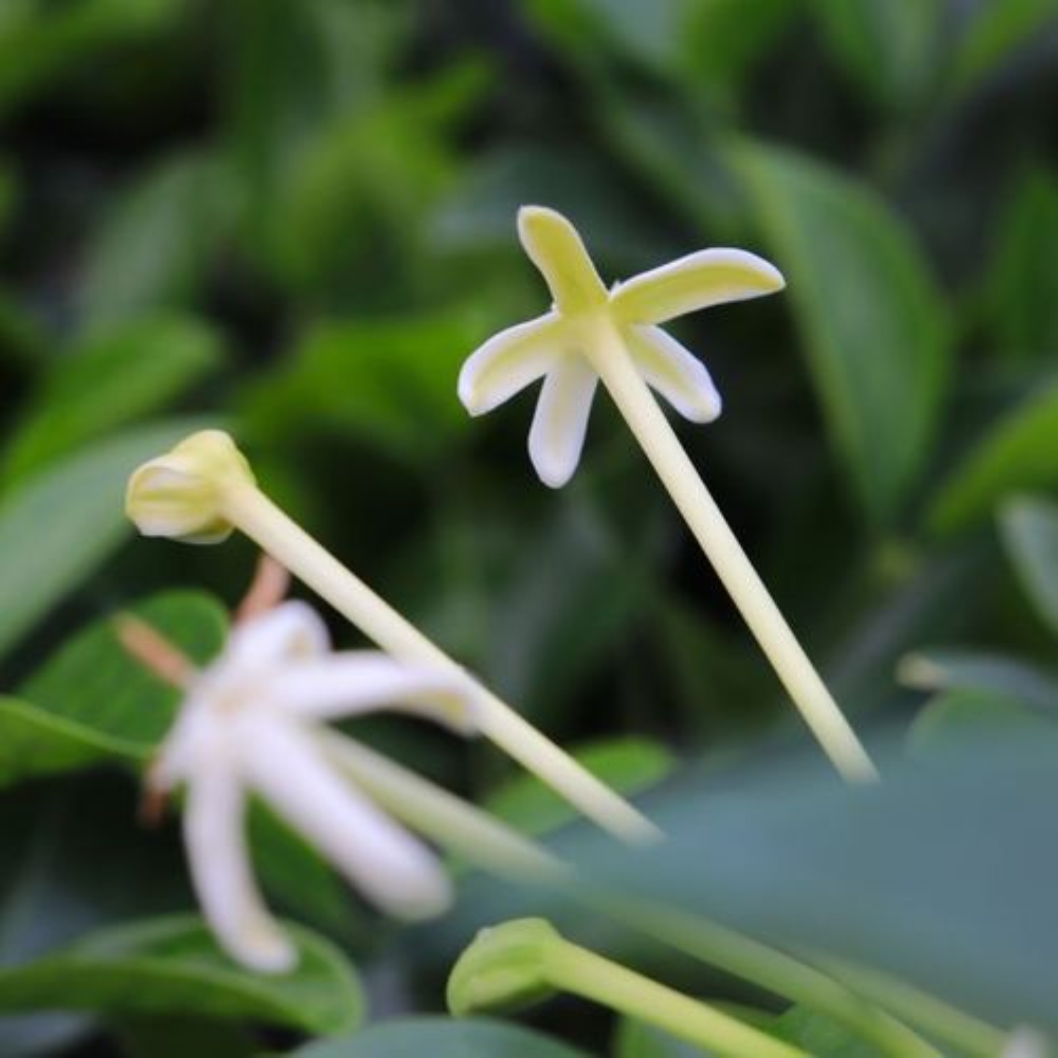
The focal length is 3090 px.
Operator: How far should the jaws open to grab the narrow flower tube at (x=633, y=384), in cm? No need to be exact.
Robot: 3 centimetres
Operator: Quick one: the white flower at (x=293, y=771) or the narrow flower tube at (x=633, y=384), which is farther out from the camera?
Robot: the narrow flower tube
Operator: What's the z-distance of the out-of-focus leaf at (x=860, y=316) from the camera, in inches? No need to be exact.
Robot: 18 inches
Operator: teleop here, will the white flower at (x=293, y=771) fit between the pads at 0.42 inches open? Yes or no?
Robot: no
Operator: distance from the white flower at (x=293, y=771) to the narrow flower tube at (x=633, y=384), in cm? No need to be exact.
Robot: 8 centimetres
